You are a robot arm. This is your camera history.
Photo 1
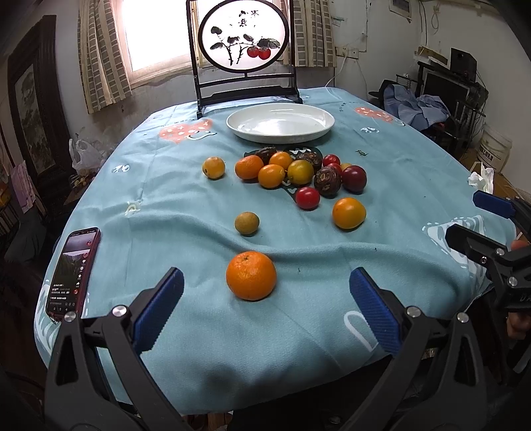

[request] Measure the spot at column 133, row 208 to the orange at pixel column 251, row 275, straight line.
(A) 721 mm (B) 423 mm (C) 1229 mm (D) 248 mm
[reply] D
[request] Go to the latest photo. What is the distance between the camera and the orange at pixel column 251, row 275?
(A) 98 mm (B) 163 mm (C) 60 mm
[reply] B
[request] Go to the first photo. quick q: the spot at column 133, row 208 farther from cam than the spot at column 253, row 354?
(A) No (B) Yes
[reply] B
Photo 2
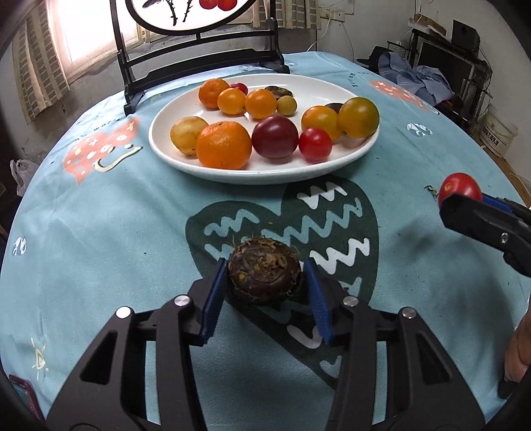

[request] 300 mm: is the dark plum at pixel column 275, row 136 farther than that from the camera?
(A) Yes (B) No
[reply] B
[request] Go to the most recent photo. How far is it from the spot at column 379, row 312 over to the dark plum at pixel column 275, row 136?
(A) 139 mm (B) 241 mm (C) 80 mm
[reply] A
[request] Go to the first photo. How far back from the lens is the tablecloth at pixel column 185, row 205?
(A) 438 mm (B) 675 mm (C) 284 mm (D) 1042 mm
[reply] C
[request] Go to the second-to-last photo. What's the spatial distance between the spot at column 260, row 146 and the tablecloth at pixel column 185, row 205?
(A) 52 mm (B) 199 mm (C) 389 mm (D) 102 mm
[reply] B
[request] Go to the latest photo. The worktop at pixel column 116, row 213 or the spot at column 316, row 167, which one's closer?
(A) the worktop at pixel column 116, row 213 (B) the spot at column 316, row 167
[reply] B
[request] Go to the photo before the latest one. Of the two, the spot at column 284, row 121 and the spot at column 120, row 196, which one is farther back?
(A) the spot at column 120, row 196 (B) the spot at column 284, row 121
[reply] B
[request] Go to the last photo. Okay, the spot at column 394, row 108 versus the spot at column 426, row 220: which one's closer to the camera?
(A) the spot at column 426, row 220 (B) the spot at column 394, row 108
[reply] A
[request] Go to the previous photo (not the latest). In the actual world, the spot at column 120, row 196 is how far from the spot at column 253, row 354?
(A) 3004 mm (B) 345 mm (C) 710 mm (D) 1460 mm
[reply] B
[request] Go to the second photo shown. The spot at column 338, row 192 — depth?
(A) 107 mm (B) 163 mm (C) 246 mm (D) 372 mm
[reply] B
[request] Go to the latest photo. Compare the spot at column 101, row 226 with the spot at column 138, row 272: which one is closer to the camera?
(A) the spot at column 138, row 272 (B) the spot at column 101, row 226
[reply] A
